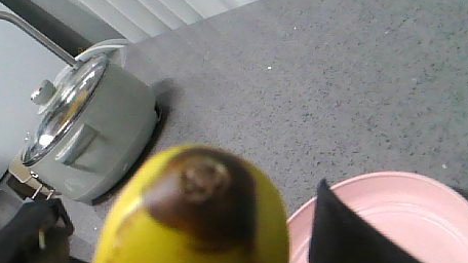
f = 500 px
Does the pink plate seen at (412,208) appear on the left or right relative to the tool tip? Tell me briefly.

Right, that's it.

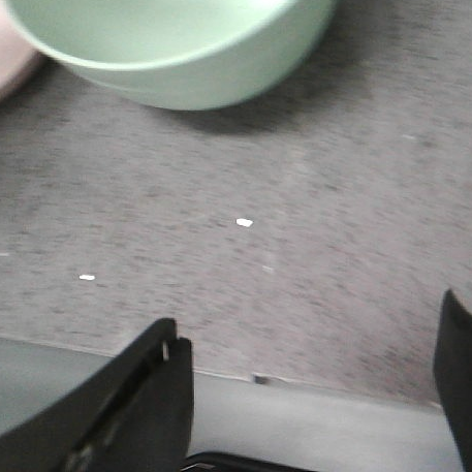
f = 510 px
Does the green bowl seen at (174,42) appear on the left or right relative to the tool tip? Tell me briefly.

Left, that's it.

